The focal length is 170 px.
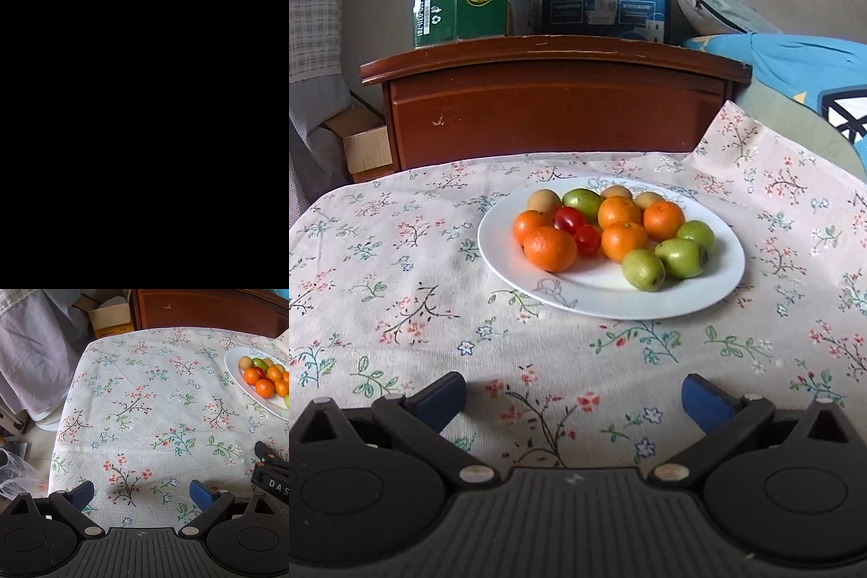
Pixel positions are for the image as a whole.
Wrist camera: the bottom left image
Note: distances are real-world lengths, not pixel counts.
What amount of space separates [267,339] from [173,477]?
46.2cm

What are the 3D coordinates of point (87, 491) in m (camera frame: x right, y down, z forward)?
(-0.045, 0.046, 0.119)

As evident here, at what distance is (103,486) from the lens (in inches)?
6.52

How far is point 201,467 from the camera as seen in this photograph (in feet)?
0.557

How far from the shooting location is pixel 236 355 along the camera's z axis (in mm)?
264

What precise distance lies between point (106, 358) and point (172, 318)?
184mm

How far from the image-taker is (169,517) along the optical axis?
0.472 ft

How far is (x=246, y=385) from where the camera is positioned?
0.217 metres

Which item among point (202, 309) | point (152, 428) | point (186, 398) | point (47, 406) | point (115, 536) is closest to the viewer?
point (115, 536)

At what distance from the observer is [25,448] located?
1.911 feet

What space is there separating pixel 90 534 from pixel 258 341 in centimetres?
51.2

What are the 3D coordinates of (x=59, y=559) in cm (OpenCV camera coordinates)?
(-2.9, 4.2, 3.8)

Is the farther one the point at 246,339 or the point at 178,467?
the point at 246,339

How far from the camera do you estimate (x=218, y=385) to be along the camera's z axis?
0.759 ft

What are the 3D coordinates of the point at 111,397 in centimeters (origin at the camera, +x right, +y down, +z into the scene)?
(-4.8, -5.2, 23.7)

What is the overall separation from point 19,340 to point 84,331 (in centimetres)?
20.5

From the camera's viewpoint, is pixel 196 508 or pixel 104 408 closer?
pixel 196 508

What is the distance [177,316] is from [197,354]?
0.127 metres

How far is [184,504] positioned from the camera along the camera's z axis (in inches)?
5.88

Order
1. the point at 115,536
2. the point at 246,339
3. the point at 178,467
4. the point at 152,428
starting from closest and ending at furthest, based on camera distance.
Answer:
the point at 115,536
the point at 178,467
the point at 152,428
the point at 246,339

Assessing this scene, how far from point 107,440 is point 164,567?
0.169 m

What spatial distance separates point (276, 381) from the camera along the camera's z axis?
207 millimetres

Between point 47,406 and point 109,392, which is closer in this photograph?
point 109,392
